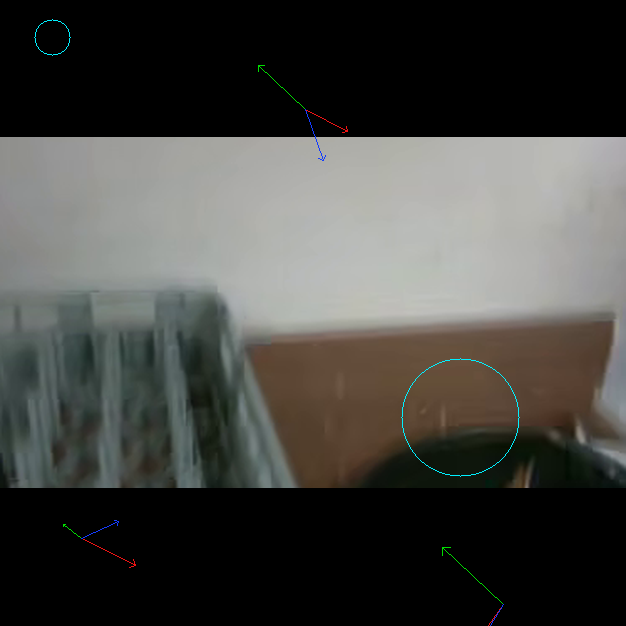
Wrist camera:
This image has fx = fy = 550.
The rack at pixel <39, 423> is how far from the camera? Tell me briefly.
Estimated at 47.4 cm.
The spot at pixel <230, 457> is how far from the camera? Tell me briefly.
Roughly 47.2 cm from the viewpoint.
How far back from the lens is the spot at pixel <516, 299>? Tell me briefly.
The spot at pixel <516, 299> sits about 79.3 cm away.
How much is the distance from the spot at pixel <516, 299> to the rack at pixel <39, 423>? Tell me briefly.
approx 63.1 cm
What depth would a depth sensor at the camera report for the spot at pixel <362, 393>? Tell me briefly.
About 61.1 cm from the camera.
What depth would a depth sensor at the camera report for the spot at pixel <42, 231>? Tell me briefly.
Around 56.3 cm.
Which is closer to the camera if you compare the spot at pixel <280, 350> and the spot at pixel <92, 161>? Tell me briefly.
The spot at pixel <92, 161> is nearer.
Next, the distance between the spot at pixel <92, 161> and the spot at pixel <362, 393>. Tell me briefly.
Estimated: 38.3 cm.
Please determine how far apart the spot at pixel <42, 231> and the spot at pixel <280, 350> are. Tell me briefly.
Looks like 30.7 cm.
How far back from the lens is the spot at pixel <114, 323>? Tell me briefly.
55.4 cm from the camera.
